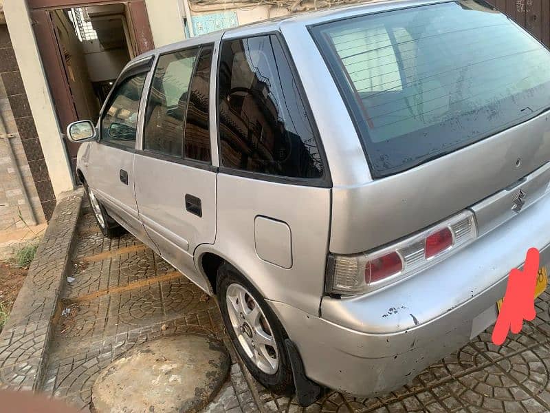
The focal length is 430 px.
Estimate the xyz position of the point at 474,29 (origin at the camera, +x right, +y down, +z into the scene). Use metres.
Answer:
(0.99, -0.88, 2.13)

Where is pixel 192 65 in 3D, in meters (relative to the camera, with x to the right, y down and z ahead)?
(-0.45, -0.77, 2.34)

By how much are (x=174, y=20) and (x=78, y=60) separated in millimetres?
5442

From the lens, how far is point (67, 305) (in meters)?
3.48

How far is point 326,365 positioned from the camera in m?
1.73

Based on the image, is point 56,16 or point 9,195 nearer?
point 56,16

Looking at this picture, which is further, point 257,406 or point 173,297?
point 173,297

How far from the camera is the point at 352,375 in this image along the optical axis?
1658mm

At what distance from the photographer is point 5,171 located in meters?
7.53

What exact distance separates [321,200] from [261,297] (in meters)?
0.63

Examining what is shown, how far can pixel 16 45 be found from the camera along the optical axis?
229 inches

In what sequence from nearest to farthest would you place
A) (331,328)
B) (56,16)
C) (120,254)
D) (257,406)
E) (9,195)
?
(331,328) < (257,406) < (120,254) < (56,16) < (9,195)

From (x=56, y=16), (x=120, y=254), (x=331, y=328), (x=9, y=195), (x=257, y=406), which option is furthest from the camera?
(x=9, y=195)

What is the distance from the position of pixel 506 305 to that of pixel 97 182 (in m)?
3.42

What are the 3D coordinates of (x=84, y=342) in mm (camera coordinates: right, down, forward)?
(-1310, 936, 2957)

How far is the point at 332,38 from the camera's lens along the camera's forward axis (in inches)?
69.6

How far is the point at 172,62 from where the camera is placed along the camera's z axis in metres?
2.60

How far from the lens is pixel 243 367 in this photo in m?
2.51

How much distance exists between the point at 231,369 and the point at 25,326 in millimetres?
1574

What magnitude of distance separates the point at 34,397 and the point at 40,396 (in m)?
0.02

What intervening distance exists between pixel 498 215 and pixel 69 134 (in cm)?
321

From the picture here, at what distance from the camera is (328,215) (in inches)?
60.2

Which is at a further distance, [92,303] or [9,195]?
[9,195]
